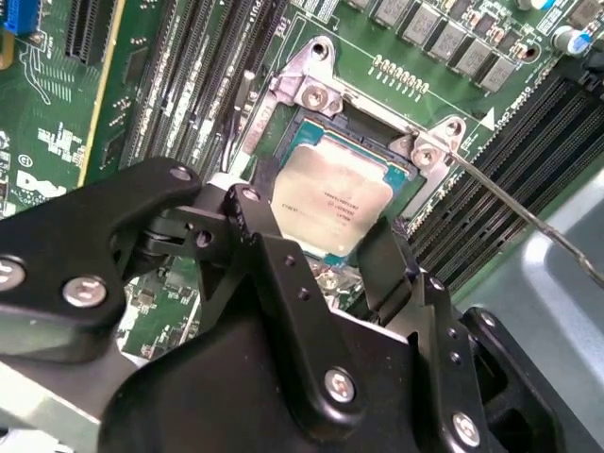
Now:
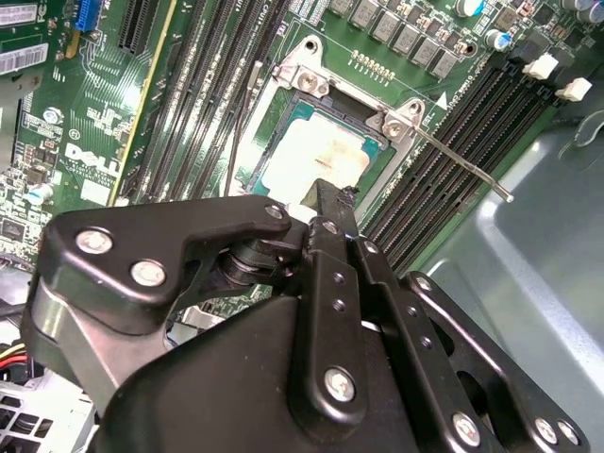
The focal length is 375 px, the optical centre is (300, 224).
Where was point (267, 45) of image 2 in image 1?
[262, 50]
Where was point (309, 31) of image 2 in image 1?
[317, 30]
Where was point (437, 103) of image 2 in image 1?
[482, 122]
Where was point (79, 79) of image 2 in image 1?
[24, 94]
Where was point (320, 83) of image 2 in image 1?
[331, 99]
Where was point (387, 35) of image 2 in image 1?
[422, 35]
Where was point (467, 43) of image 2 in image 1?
[528, 45]
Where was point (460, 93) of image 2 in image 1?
[512, 110]
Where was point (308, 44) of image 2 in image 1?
[315, 48]
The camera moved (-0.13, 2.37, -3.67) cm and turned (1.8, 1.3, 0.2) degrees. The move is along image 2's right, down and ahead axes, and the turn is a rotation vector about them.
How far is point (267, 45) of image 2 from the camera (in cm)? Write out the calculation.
Match in image 1: (262, 50)
Lens distortion: small
Corrected for the turn = (262, 50) rotated by (-1.8, -1.3, -0.2) degrees = (253, 64)
Shift in y = 64 − 45 = 19 px
Pixels from centre = 64 − 224 = -160 px
Depth = (focal length × move down − pixels from centre × move ahead) ÷ shift = (375 × 2.37 − (-160) × (-3.67)) ÷ 19 = (888.75 − 587.2) ÷ 19 = 301.55 ÷ 19 = 15.9 cm
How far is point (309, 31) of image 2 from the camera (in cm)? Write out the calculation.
Match in image 1: (317, 30)
Lens distortion: small
Corrected for the turn = (317, 30) rotated by (-1.8, -1.3, -0.2) degrees = (308, 45)
Shift in y = 45 − 31 = 14 px
Pixels from centre = 45 − 224 = -179 px
Depth = (focal length × move down − pixels from centre × move ahead) ÷ shift = (375 × 2.37 − (-179) × (-3.67)) ÷ 14 = (888.75 − 656.93) ÷ 14 = 231.82 ÷ 14 = 16.6 cm
